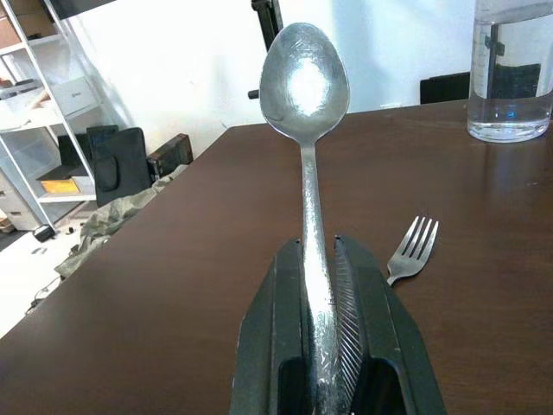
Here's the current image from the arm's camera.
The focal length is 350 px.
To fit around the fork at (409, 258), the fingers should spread 2.2cm.
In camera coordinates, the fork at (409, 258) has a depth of 24.1cm.
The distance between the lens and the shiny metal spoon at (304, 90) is 14.2cm.
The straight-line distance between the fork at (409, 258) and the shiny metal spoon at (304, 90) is 15.3cm.
